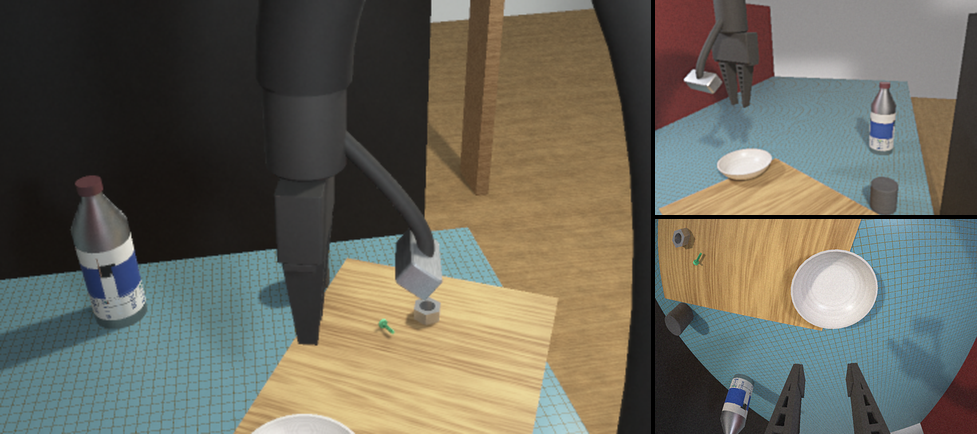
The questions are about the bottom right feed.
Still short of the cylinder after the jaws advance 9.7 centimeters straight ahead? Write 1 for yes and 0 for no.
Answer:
1
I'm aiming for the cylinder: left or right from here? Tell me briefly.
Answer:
Left!
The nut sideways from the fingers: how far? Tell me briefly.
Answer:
Roughly 26.4 centimeters to the left for the nut.
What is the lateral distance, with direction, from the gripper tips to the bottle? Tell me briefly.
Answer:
22.7 centimeters to the left, more or less.
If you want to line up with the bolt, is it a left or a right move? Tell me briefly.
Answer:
Left, as far as I can tell.
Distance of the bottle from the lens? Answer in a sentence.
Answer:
It's 31.9 centimeters away.
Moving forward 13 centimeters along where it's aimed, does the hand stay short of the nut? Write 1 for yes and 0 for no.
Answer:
1
